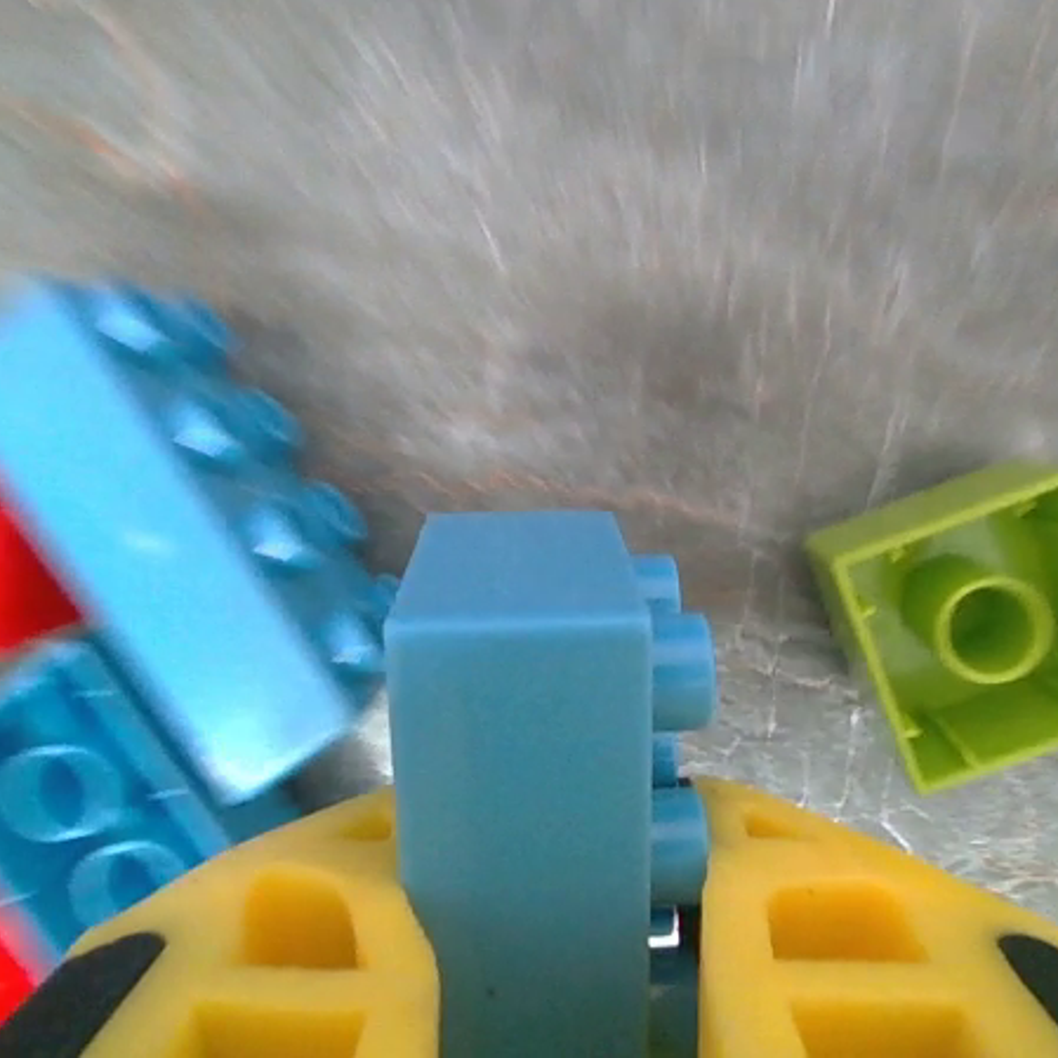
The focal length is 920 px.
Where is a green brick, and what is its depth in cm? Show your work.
Pixel: (981, 597)
Edges: (940, 487), (1034, 754)
Span in pixels = √((1034 - 940)² + (754 - 487)²) = 283 px
True span ≈ 3.5 cm
Depth = focal length · true span / span in pixels = 920 · 3.5 / 283 = 11.4 cm
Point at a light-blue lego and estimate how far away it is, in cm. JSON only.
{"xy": [144, 467], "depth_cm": 10.6}
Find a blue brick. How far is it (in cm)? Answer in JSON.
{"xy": [55, 781], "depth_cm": 12.3}
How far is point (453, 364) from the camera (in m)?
0.13
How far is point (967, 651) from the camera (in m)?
0.12
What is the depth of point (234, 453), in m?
0.11
